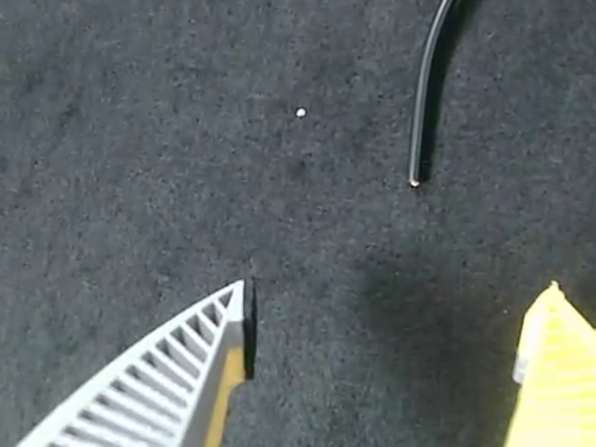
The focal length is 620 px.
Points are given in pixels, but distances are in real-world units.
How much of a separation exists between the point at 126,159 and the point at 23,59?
0.163ft

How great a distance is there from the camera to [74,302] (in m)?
0.17

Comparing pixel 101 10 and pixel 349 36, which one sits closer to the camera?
pixel 349 36

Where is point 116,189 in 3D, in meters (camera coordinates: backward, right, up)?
(-0.171, -0.050, 0.009)

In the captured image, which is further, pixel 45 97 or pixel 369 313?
pixel 45 97

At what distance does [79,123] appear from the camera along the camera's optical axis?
0.18 m

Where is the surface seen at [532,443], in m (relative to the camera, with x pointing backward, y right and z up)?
(-0.090, 0.033, -0.031)

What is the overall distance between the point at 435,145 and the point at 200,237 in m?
0.06

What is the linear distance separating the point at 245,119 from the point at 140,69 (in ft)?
0.12

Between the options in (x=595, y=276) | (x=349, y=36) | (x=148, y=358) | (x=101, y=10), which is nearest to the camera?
(x=148, y=358)

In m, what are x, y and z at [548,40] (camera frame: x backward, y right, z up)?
(-0.136, 0.054, 0.040)

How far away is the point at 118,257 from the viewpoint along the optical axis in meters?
0.17

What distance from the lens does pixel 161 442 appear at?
86mm

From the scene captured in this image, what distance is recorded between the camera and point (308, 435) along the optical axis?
0.15 m

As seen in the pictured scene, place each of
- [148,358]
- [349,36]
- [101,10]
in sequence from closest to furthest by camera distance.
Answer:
[148,358]
[349,36]
[101,10]

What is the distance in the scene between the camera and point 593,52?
133 millimetres

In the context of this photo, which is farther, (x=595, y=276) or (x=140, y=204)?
(x=140, y=204)

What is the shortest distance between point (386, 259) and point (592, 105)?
0.178 feet

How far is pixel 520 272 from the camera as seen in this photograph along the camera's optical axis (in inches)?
5.30

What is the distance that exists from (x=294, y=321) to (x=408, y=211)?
0.124 ft

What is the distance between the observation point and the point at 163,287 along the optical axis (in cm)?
16.3

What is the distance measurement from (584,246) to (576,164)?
0.057 ft

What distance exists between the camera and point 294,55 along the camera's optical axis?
0.512 feet
